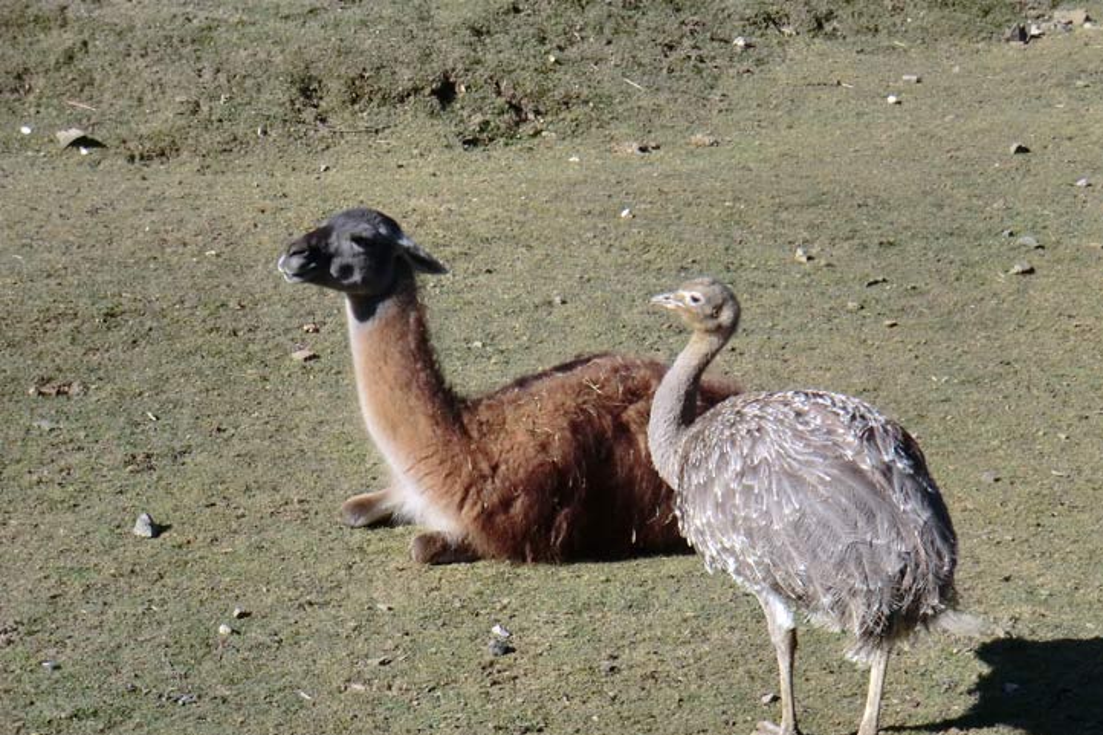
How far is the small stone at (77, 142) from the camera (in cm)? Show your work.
Endpoints: (54, 135), (106, 147)
True size ≈ 29.8 cm
Size in the image = √((106 - 54)² + (147 - 135)²) = 53 px
Focal length ≈ 3700 px
Distance = focal length × true size / size in the image = 3700 × 29.8 / 53 = 2080.4 cm
